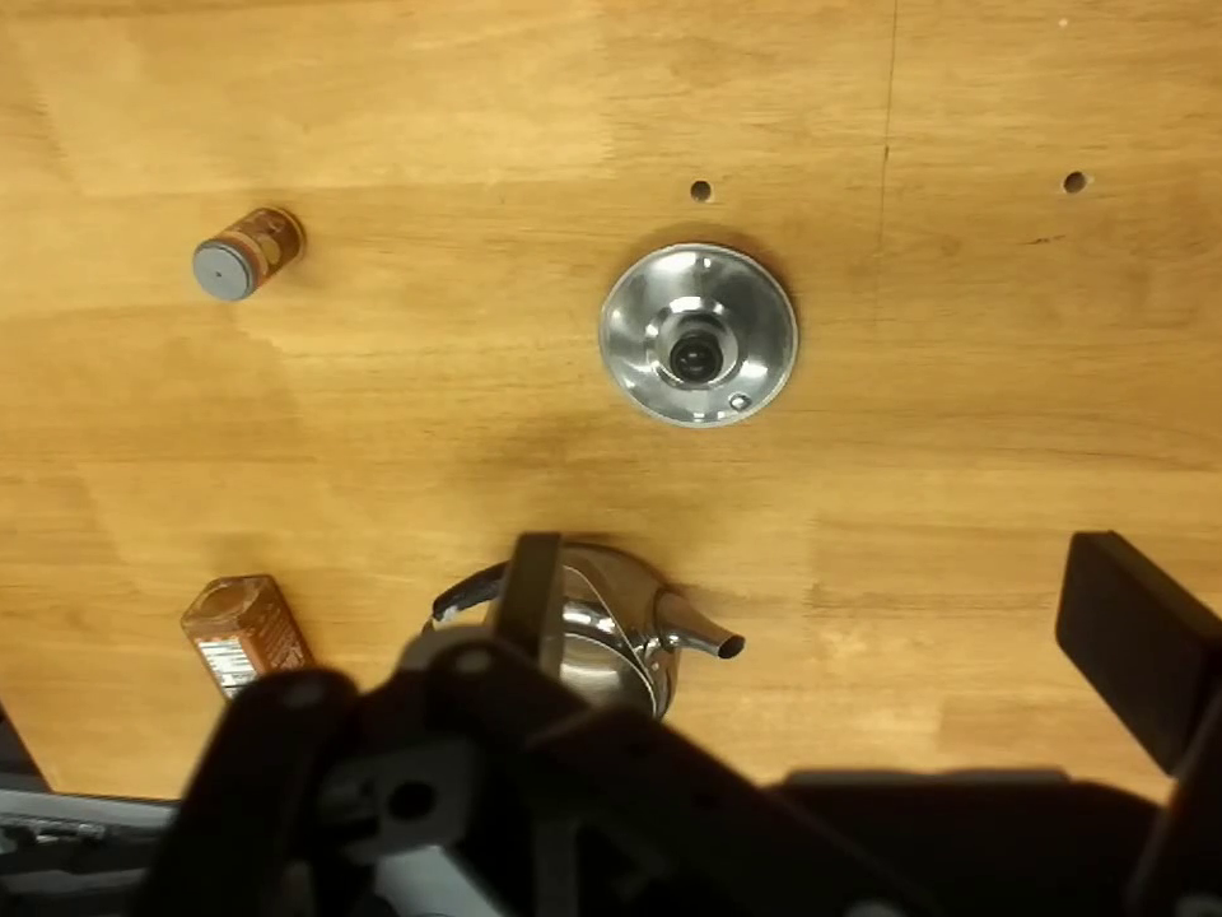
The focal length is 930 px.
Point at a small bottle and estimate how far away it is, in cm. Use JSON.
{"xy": [256, 246], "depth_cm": 41.6}
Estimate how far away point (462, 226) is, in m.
0.442
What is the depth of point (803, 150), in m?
0.406
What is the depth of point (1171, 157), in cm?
39.0
